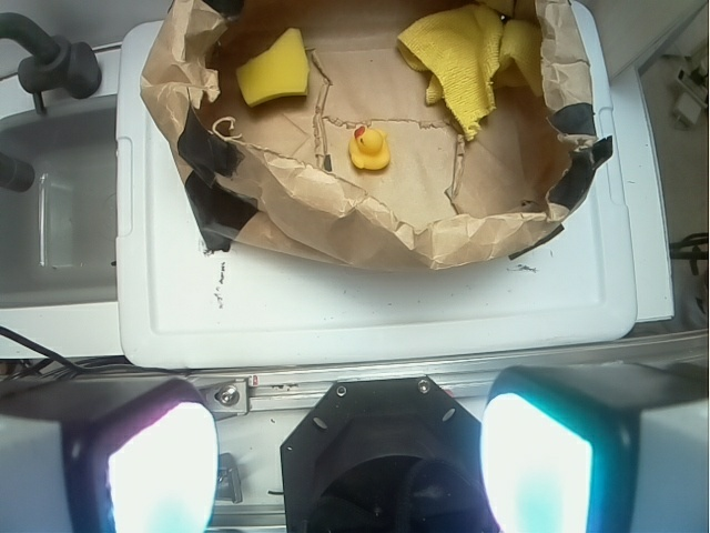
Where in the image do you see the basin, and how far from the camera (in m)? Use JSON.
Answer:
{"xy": [56, 222], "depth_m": 0.284}

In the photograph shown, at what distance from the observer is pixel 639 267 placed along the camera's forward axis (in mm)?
280

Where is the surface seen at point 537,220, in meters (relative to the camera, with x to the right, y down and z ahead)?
(0.097, -0.025, 0.173)

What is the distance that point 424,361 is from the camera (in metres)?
0.274

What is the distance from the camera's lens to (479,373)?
0.900 feet

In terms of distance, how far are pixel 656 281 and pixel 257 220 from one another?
0.319 m

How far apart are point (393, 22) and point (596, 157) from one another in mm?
202

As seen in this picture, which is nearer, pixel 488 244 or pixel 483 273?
pixel 488 244

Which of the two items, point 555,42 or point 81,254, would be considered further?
point 81,254

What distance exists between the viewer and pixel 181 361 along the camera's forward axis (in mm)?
273

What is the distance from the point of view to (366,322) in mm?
276

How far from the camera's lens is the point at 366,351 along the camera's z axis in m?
0.274

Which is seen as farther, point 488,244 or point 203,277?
point 203,277

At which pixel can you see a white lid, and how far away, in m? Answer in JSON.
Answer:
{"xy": [389, 305], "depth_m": 0.277}

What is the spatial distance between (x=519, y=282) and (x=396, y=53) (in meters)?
0.208

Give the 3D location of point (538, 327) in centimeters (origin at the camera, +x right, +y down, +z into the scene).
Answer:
(15.5, 4.2, 27.6)

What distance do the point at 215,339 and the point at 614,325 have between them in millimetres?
310

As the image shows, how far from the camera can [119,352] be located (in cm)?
27.6

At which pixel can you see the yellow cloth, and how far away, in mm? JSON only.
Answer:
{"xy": [466, 61], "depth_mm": 262}

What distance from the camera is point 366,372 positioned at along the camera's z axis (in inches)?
10.75
